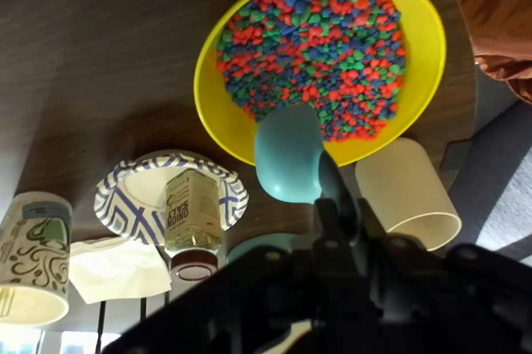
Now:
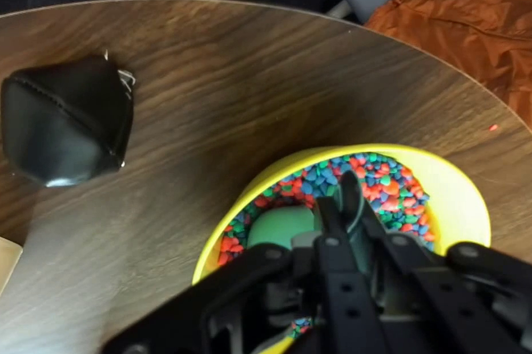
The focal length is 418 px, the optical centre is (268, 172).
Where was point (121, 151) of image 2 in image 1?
out of view
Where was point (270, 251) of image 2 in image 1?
on the gripper
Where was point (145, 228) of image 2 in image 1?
[90, 7]
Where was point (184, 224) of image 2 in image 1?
[127, 11]
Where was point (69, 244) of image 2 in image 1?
[18, 5]
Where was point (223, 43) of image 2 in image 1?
out of view
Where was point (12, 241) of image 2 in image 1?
out of view
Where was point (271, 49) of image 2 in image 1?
out of view
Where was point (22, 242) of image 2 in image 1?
out of view
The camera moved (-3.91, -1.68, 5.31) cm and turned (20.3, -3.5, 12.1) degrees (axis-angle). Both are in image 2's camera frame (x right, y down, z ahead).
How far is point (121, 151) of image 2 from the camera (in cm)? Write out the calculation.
In image 1: out of view, so can't triangulate
Depth ~ 20.9 cm
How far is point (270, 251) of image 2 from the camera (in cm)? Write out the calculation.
In image 1: it moves with the camera, so can't triangulate
Depth ~ 11.9 cm
